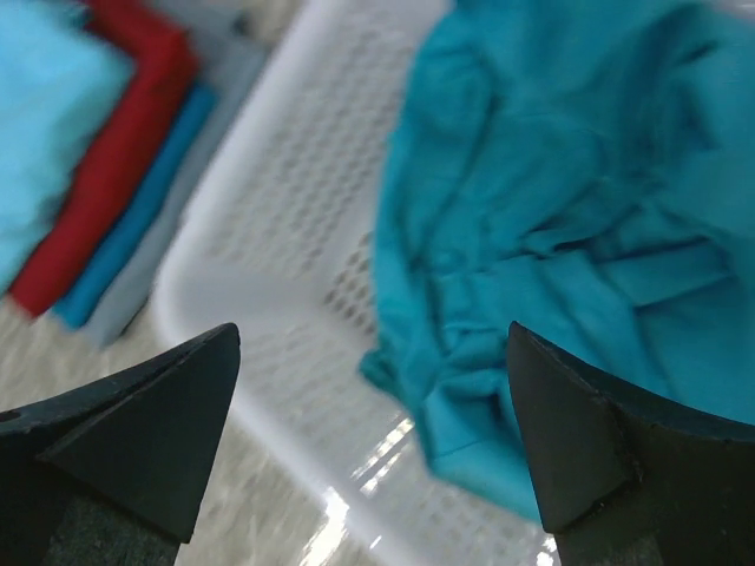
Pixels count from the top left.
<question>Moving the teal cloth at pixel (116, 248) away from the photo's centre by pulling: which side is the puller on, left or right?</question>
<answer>left</answer>
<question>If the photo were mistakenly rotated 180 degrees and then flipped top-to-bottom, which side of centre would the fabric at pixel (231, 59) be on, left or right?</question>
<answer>right</answer>
